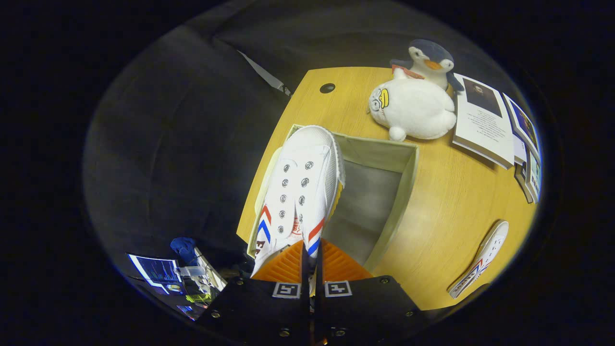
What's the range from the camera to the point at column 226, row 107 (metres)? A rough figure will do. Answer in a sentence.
The z-distance from the camera to the point at column 226, row 107 is 0.66 m.

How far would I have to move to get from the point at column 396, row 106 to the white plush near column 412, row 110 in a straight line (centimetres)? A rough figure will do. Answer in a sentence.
The actual distance between the point at column 396, row 106 and the white plush near column 412, row 110 is close to 4 cm.

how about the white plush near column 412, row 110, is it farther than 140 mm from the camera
yes

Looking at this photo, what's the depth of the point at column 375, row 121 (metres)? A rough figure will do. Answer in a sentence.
The camera sees the point at column 375, row 121 at a depth of 0.36 m.

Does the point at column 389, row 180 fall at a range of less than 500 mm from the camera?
yes

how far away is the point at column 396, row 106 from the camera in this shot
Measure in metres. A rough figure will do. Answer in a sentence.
Along the camera's viewing axis, the point at column 396, row 106 is 0.24 m out.

